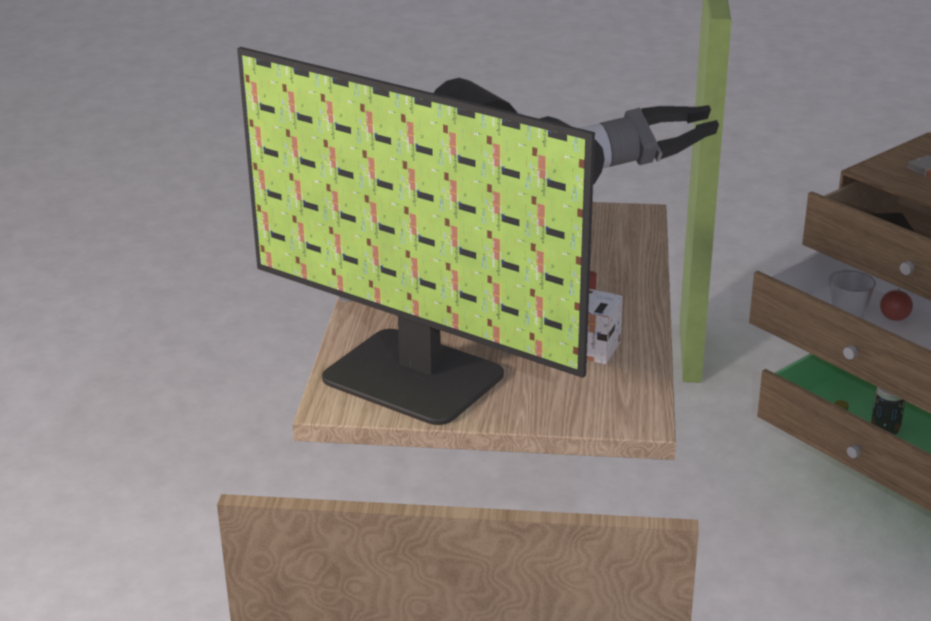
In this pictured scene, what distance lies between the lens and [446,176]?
1885mm

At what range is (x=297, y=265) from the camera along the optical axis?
211.4cm

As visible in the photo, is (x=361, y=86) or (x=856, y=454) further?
(x=856, y=454)

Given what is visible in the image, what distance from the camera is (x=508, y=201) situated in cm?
184.5

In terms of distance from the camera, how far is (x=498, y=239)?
6.170ft

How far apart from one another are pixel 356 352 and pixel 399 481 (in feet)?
3.86

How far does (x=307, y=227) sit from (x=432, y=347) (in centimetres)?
24.4

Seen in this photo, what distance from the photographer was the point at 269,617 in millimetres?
1723

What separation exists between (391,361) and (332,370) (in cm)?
8.5

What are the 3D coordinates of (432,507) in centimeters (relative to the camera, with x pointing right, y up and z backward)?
(-3.7, -21.9, -163.8)

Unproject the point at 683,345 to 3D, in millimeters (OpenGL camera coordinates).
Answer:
(535, -85, -3621)

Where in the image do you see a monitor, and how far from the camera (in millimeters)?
[421, 226], 1946 millimeters

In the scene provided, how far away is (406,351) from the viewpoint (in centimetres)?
207.8

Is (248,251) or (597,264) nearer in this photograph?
(597,264)

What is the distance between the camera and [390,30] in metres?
5.83

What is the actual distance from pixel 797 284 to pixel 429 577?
1650mm

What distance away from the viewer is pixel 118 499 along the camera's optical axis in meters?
3.21

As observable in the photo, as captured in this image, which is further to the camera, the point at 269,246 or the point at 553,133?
the point at 269,246
